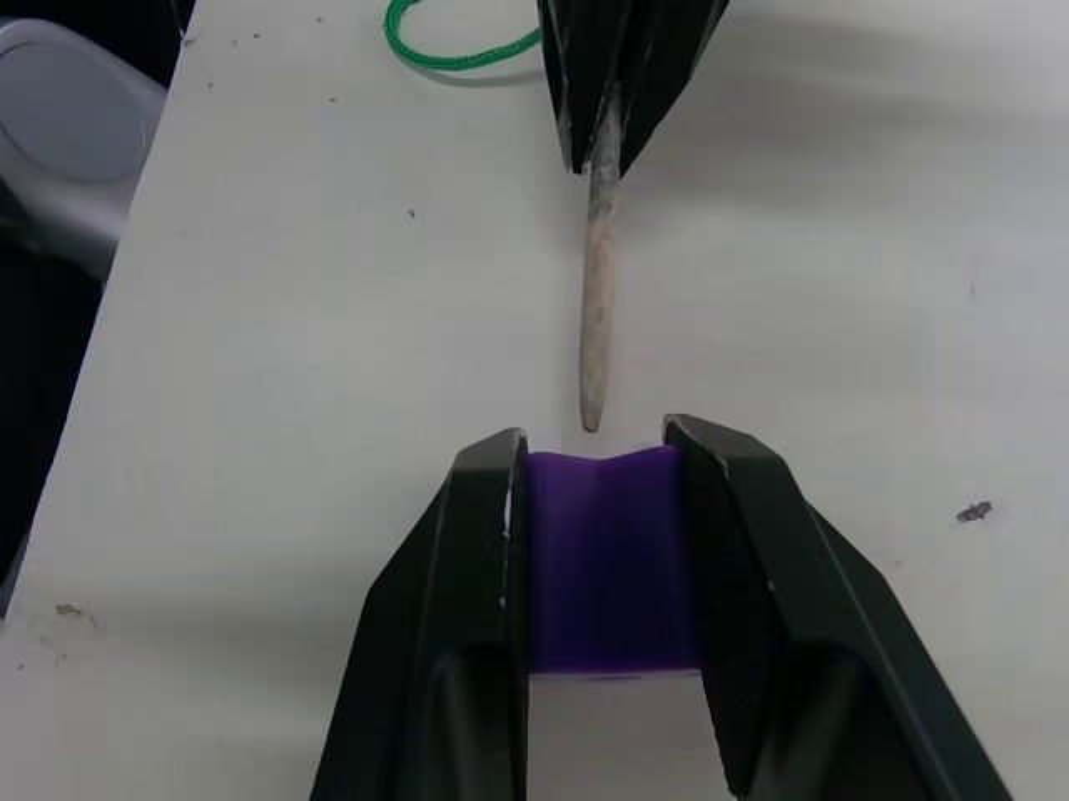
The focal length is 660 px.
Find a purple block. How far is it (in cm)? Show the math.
Location: (610, 549)
Opposite edges: (604, 459), (616, 676)
Span in pixels = sqrt((616 - 604)**2 + (676 - 459)**2) = 217 px
Physical span ~ 2.6 cm
Depth = focal length * physical span / span in pixels = 660 * 2.6 / 217 = 7.9 cm
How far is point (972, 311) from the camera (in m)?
0.135
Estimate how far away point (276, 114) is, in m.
0.135
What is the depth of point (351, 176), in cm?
13.2
